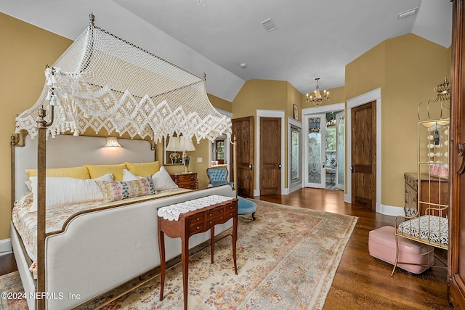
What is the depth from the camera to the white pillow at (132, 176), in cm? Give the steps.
Edges: (122, 177), (141, 177)
Real size across the view ≈ 32.4 cm
Size in the image = 141 - 122 = 19 px
Focal length ≈ 190 px
Depth = focal length · real size / size in the image = 190 · 32.4 / 19 = 324.0 cm
